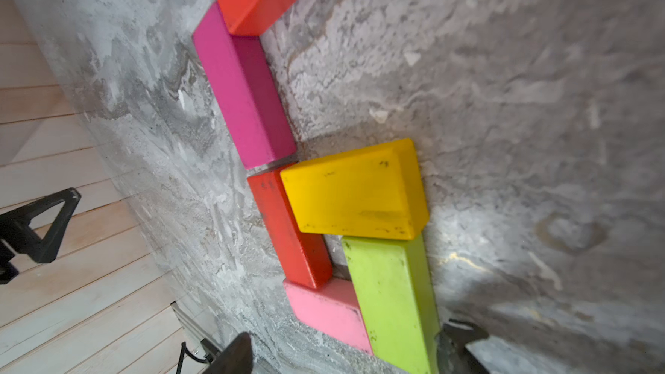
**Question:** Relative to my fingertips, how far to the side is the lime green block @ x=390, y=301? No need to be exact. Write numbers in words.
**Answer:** Right: seventeen millimetres.

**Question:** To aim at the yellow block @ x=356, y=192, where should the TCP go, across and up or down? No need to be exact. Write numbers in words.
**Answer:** Right: three millimetres and up: fifty-one millimetres.

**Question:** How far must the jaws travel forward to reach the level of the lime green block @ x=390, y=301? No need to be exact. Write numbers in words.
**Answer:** Thirteen millimetres.

